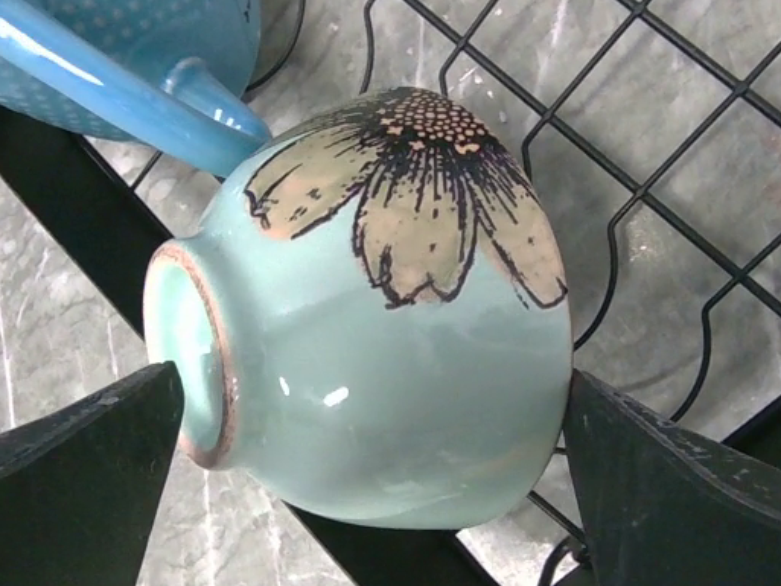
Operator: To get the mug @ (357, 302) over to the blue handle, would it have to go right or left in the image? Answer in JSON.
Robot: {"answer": "left"}
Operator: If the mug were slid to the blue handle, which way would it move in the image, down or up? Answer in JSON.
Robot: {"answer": "up"}
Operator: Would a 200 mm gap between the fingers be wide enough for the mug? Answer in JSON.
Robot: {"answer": true}
